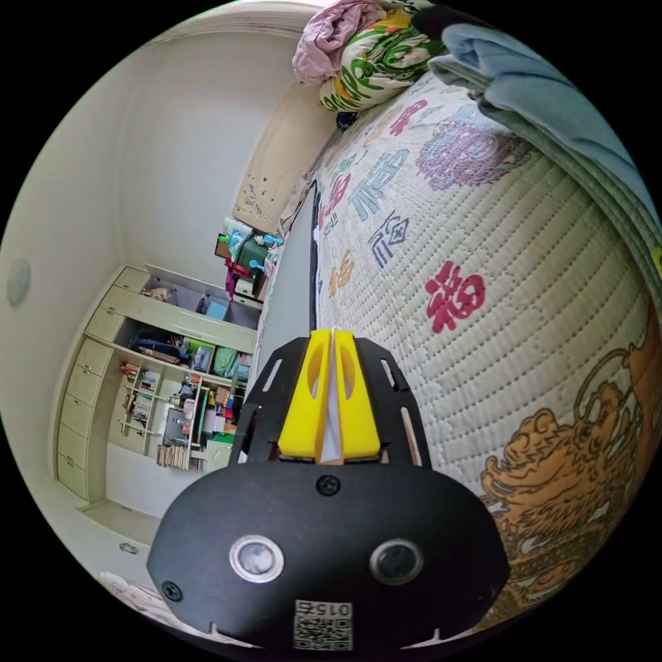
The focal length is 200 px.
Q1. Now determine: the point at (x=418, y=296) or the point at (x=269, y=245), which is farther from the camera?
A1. The point at (x=269, y=245).

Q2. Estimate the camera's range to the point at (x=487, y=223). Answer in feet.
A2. 0.4 feet.

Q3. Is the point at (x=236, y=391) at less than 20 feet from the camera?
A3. Yes.

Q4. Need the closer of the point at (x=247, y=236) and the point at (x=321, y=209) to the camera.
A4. The point at (x=321, y=209).

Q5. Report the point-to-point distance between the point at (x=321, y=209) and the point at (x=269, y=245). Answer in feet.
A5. 7.0 feet.

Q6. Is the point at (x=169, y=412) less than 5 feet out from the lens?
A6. No.

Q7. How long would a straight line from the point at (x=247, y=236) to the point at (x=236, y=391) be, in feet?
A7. 7.9 feet.

